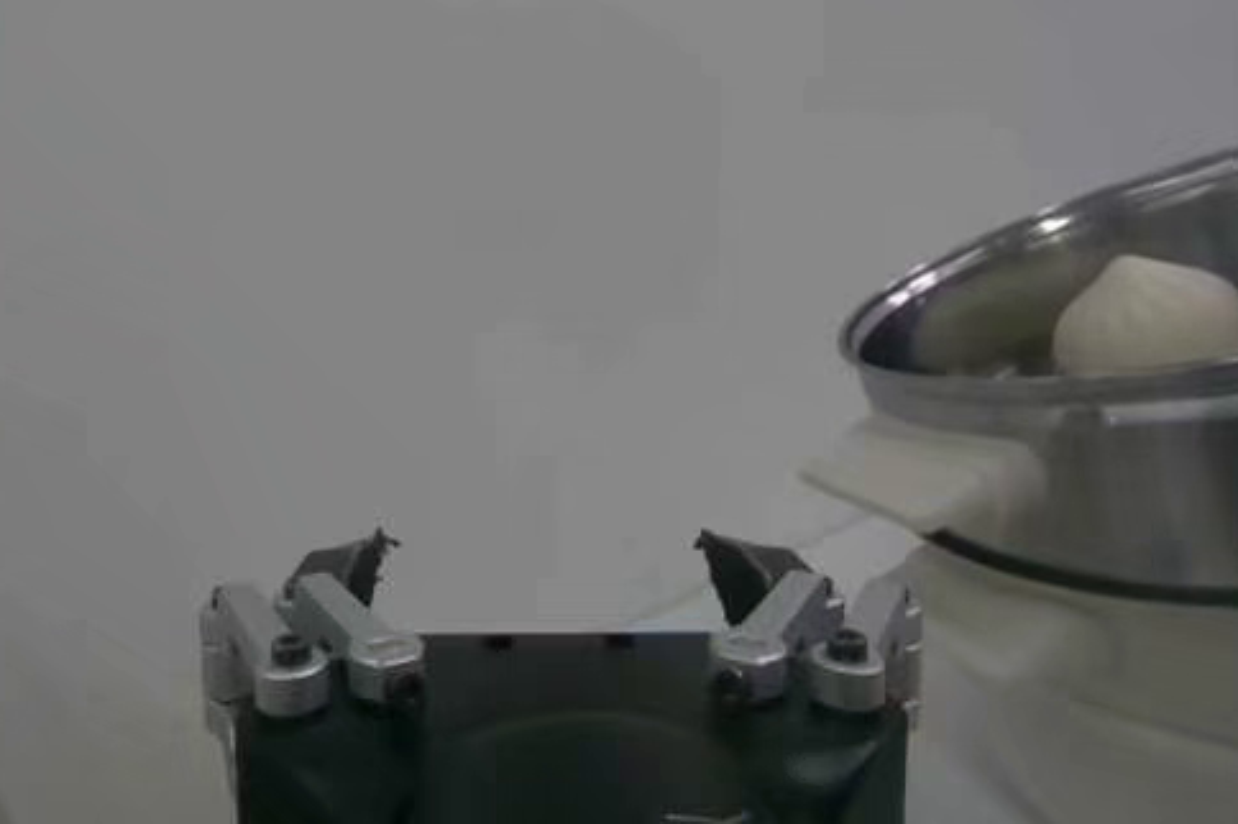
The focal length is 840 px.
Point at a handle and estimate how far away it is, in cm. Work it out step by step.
Pixel: (937, 479)
Opposite edges: (817, 458), (1033, 499)
Size in pixels = √((1033 − 817)² + (499 − 458)²) = 220 px
Actual size ≈ 7.4 cm
Distance = focal length × actual size / size in pixels = 840 × 7.4 / 220 = 28.3 cm
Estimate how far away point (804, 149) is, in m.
0.633
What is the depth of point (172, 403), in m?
0.612
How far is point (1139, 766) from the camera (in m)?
0.273
